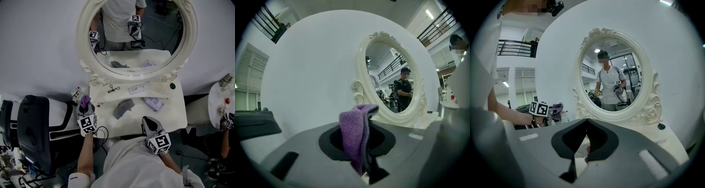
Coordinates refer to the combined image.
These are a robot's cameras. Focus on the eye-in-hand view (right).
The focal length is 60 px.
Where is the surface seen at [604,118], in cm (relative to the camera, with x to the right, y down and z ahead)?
(11.9, 18.9, 37.0)

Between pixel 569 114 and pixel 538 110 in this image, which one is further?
pixel 569 114

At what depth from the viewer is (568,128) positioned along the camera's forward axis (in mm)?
67

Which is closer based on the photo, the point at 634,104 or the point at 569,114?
the point at 634,104

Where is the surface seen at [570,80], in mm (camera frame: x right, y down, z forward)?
(-155, -107, 495)

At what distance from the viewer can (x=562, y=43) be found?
515mm

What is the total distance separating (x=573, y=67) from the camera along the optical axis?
0.453 m

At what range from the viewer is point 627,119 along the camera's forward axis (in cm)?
28.9

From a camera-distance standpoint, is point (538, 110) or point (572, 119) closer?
point (538, 110)

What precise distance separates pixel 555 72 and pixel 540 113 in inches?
22.06

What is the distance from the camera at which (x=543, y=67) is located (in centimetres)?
86.8

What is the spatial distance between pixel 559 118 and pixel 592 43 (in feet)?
2.053

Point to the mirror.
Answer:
(611,75)

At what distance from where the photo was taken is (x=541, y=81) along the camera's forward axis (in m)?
0.944

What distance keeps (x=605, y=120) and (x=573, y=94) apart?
0.344m

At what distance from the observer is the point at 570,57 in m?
0.468

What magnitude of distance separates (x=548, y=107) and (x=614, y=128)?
0.303 metres

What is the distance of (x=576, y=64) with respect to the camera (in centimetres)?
43.3
